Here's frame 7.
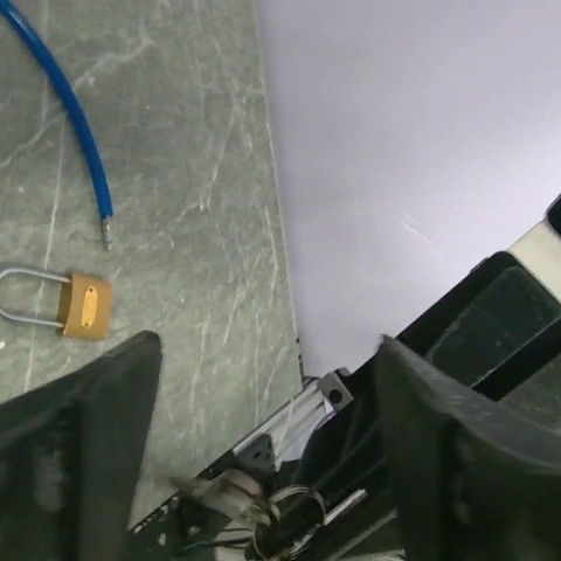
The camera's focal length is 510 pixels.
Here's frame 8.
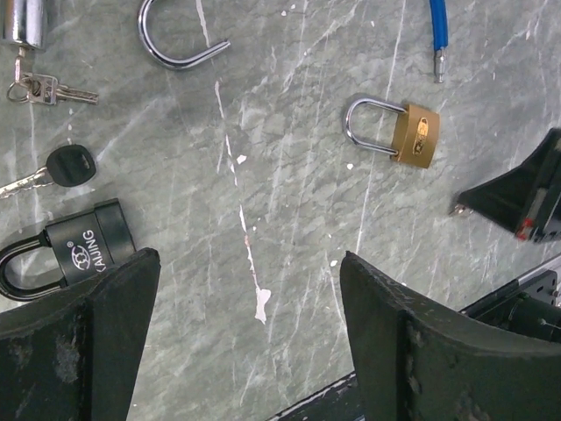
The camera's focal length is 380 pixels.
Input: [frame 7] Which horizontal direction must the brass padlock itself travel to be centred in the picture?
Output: Right
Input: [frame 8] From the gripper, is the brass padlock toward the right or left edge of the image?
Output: Right
